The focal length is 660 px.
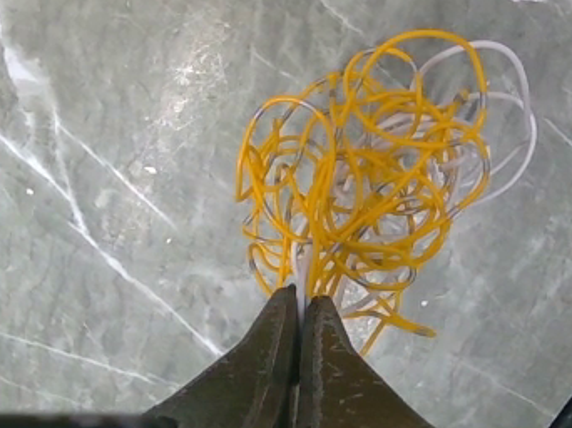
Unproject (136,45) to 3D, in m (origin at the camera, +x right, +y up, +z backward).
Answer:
(-0.055, 0.062, -0.248)

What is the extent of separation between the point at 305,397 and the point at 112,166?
0.19 meters

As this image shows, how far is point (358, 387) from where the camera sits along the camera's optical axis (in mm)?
90

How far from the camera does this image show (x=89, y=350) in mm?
287

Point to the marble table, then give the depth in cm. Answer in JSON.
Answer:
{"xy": [2, 159], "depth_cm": 26.5}

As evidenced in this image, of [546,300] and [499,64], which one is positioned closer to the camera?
[499,64]

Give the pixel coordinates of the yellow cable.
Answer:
(363,183)

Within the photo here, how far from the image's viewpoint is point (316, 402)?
0.09m

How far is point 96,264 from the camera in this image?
27.5 cm

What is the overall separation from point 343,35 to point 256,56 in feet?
0.11

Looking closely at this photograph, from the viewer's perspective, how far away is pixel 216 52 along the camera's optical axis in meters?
0.25

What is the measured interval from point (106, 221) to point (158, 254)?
0.080 ft

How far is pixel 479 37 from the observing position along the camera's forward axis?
0.778ft

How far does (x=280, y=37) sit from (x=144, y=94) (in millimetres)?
56

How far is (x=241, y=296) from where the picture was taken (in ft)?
0.90

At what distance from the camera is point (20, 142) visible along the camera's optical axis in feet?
0.86

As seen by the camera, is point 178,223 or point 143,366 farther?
point 143,366

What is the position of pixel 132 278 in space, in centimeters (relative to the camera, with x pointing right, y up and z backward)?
(-6.3, -2.7, -27.6)

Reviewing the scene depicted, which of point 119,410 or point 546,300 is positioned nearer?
point 546,300
